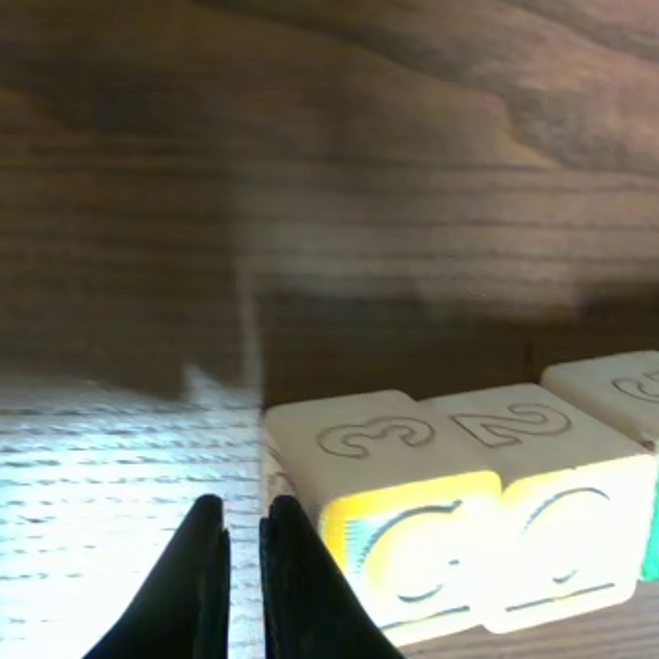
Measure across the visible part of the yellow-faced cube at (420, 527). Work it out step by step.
Actual span ~ 4.2 cm
Edges: (349, 396), (474, 625)
Span in the image = sqrt((474 - 349)**2 + (625 - 396)**2) = 261 px
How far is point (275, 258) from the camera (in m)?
0.11
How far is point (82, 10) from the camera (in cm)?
9.1
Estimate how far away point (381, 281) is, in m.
0.12
